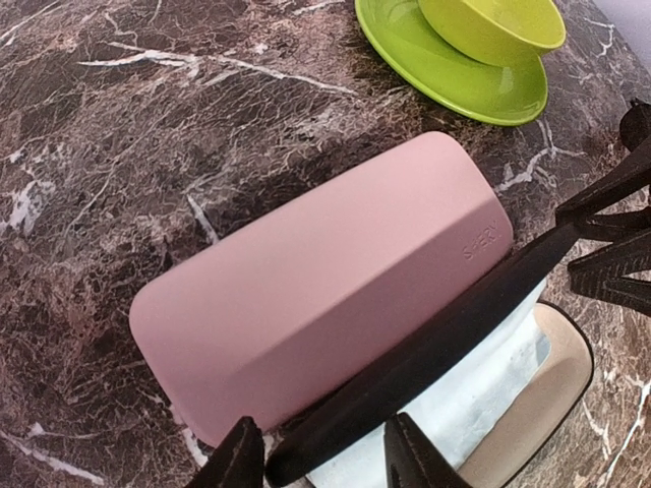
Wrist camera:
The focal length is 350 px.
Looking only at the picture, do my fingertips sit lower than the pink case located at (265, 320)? Yes.
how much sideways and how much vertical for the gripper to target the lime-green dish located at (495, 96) It needs 11.7 cm right and 9.8 cm up.
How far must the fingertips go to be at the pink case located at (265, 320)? I estimate 4.3 cm.
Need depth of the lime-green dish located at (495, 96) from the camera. Depth: 19.8 cm.
